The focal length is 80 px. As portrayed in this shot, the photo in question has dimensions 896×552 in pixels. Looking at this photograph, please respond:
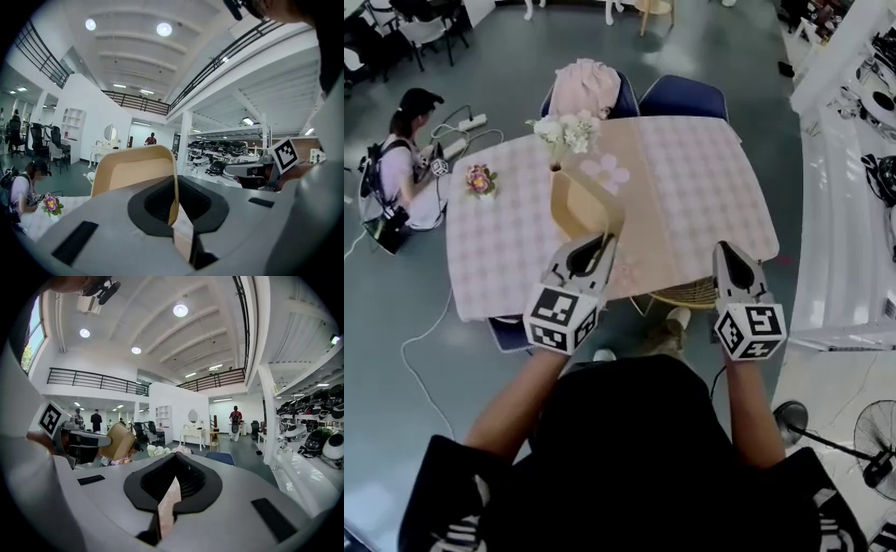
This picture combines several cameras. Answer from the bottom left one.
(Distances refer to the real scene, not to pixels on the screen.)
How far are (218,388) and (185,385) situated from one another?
90.62 inches

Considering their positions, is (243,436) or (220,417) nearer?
(243,436)

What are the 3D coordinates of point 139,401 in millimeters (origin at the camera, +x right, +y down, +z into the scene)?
(-2251, -769, 4971)

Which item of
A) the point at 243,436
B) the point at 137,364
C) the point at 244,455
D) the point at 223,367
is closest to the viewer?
the point at 244,455

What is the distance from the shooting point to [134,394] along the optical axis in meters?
4.76

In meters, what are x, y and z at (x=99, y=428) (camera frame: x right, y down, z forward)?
(-3.424, 0.658, 2.888)

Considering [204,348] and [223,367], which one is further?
[223,367]

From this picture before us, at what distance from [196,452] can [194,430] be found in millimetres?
787

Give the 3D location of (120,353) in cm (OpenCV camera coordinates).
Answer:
(-365.8, -410.6, 410.6)

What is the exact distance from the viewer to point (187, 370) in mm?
7483

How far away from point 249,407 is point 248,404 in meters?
0.18

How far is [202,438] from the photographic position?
2.86 meters

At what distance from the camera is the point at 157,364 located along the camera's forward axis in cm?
631.4

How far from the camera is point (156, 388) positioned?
4.87 meters

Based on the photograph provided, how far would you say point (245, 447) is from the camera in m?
2.32

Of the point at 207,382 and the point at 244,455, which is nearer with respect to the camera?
the point at 244,455

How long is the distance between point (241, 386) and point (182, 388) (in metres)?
3.58

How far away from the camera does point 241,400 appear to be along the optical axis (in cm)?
396.4

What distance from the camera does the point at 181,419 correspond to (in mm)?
3682

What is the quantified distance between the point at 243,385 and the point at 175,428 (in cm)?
396.0

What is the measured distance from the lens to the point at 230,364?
5.57 m

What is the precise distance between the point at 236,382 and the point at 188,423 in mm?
3269

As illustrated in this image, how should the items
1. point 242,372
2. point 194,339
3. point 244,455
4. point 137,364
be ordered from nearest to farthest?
1. point 244,455
2. point 242,372
3. point 194,339
4. point 137,364
